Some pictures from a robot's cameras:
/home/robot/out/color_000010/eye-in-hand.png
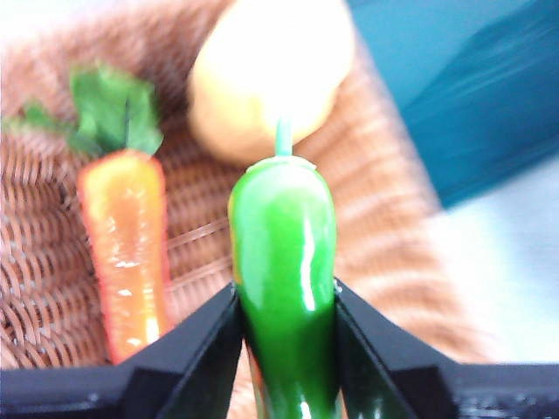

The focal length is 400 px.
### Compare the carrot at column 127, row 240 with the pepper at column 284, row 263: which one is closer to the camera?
The pepper

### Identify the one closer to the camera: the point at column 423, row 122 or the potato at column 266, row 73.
The potato at column 266, row 73

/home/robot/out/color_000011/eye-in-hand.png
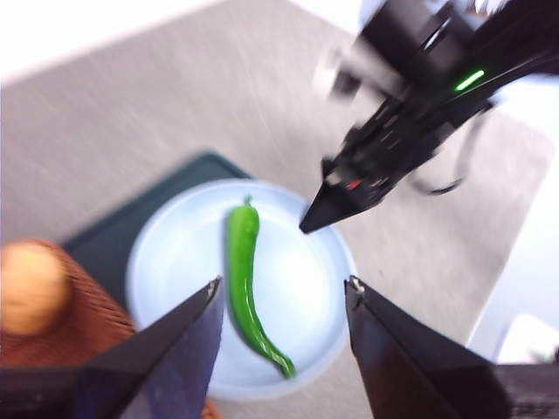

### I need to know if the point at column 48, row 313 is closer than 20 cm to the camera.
No

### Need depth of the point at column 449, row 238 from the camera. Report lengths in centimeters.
58.2 cm

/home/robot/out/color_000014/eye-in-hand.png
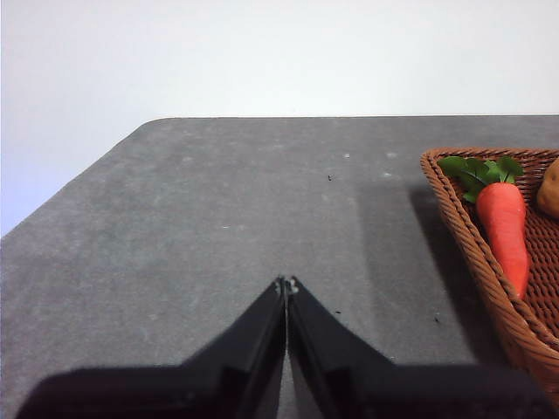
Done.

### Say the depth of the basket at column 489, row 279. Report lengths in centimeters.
24.2 cm

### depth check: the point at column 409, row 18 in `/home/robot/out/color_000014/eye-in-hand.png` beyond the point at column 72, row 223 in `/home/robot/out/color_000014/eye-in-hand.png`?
Yes

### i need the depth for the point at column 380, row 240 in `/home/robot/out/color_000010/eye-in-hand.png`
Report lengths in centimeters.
20.7 cm

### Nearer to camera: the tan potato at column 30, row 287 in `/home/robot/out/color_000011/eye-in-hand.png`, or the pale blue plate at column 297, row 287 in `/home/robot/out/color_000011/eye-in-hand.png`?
The tan potato

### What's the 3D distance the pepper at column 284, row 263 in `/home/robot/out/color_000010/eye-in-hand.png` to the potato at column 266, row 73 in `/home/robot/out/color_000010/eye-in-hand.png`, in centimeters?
10.8 cm

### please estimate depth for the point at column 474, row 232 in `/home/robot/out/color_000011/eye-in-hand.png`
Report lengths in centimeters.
59.6 cm

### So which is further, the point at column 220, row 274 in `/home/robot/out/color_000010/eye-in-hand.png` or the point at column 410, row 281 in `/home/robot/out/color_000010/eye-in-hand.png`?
The point at column 220, row 274 in `/home/robot/out/color_000010/eye-in-hand.png`

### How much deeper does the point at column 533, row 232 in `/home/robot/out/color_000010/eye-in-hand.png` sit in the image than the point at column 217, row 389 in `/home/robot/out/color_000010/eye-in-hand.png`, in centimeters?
18.0 cm

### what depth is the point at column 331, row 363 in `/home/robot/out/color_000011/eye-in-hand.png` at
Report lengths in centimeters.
43.5 cm

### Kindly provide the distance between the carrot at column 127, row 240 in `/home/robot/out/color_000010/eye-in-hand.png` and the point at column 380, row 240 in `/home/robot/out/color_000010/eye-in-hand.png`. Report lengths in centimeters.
12.9 cm

